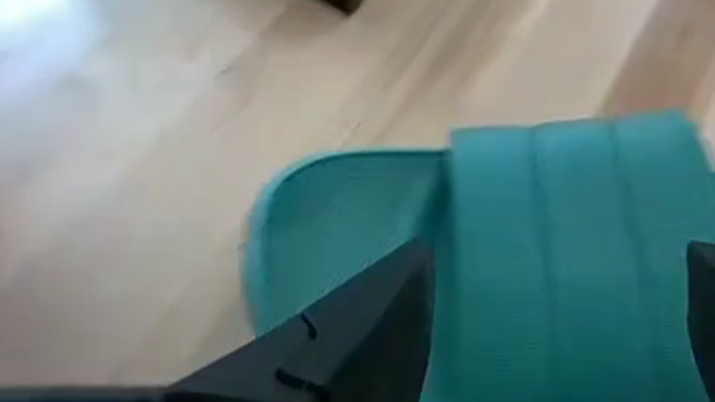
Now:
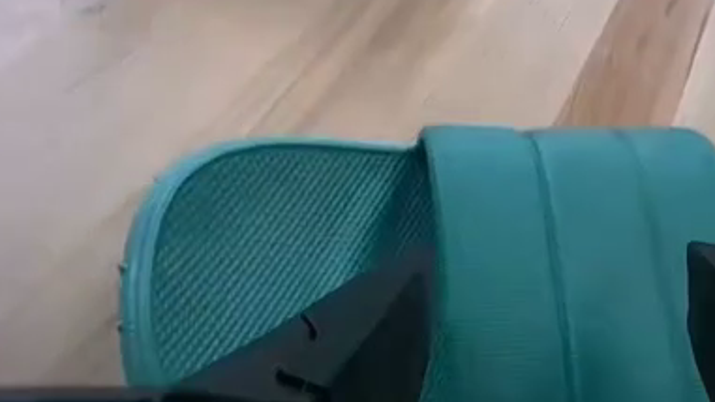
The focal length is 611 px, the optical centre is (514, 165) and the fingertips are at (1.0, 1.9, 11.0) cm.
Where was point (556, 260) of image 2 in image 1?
[550, 241]
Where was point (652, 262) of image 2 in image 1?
[631, 234]
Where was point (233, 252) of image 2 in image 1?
[321, 235]
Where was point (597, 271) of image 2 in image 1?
[585, 247]
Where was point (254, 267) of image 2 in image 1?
[336, 245]
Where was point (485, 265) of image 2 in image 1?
[492, 255]
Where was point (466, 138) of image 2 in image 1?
[487, 134]
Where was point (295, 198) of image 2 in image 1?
[363, 196]
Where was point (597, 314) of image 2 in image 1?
[585, 287]
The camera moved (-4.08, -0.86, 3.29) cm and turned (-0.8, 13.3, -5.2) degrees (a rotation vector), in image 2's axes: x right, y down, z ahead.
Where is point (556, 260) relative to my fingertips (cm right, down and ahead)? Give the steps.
Same point in image 1: (550, 241)
Lens distortion: small
Without the rotation = (550, 241) rotated by (0.8, -13.3, 5.2) degrees = (400, 230)
Parallax in x = 400 − 556 = -156 px
Pixels from centre = 400 − 514 = -114 px
Depth = (focal length × move right − pixels from centre × move ahead) / parallax = (611 × (-4.08) − (-114) × 3.29) / (-156) = (-2492.88 − (-375.06)) / (-156) = -2117.82 / (-156) = 13.6 cm
Right of the camera = (x − centre x) × depth / focal length = (556 − 514) × 13.6 / 611 = 0.9 cm
Down from the camera = (y − centre y) × depth / focal length = (260 − 165) × 13.6 / 611 = 2.1 cm
From the fingertips = (right, down, depth) − fingertips = (0.9, 2.1, 13.6) − (1.0, 1.9, 11.0) = (-0.1, 0.2, 2.6) cm
Would closing now pinch that exact spot? no
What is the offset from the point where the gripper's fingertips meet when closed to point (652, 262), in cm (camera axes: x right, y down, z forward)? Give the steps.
Same point in image 1: (631, 234)
Lens distortion: small
Without the rotation = (631, 234) rotated by (0.8, -13.3, 5.2) degrees = (482, 228)
Parallax in x = 482 − 652 = -170 px
Pixels from centre = 482 − 514 = -32 px
Depth = (focal length × move right − pixels from centre × move ahead) / parallax = (611 × (-4.08) − (-32) × 3.29) / (-170) = (-2492.88 − (-105.28)) / (-170) = -2387.6 / (-170) = 14.0 cm
Right of the camera = (x − centre x) × depth / focal length = (652 − 514) × 14.0 / 611 = 3.2 cm
Down from the camera = (y − centre y) × depth / focal length = (262 − 165) × 14.0 / 611 = 2.2 cm
From the fingertips = (right, down, depth) − fingertips = (3.2, 2.2, 14.0) − (1.0, 1.9, 11.0) = (2.2, 0.3, 3.0) cm
Would closing now pinch that exact spot? no
